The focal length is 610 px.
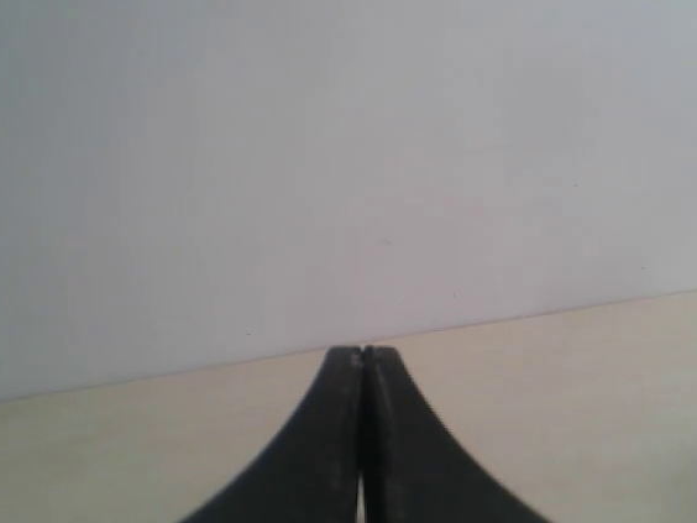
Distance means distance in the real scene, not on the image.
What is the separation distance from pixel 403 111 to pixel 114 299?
1.202 feet

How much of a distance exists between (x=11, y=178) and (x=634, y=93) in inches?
25.27

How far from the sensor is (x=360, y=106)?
2.002ft

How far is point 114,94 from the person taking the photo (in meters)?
0.573

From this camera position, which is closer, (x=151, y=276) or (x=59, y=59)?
(x=59, y=59)

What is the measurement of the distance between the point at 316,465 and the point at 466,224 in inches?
24.75

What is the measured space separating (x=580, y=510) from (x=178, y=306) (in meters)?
0.439

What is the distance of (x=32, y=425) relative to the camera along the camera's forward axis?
2.126 ft

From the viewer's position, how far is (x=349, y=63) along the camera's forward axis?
59.0 cm

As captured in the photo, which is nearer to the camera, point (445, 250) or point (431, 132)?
point (431, 132)

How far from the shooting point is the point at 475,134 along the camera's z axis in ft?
2.101

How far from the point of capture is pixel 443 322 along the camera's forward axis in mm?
738

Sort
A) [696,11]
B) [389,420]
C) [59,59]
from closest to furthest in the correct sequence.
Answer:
[389,420] < [59,59] < [696,11]

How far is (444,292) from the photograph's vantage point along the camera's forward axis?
721 mm

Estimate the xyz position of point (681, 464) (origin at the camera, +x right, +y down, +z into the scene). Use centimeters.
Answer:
(27.2, 16.5, 50.5)

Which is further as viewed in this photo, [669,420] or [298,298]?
[298,298]

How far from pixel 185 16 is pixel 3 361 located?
16.46 inches

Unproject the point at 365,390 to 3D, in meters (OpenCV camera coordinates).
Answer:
(0.003, 0.020, 0.098)

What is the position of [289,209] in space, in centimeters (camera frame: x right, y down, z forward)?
(-6.3, -5.6, 64.8)

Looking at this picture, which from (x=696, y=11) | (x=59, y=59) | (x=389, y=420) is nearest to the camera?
(x=389, y=420)

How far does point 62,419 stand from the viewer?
2.139 ft

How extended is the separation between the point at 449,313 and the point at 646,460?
0.899 ft

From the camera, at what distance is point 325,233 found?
2.183 ft
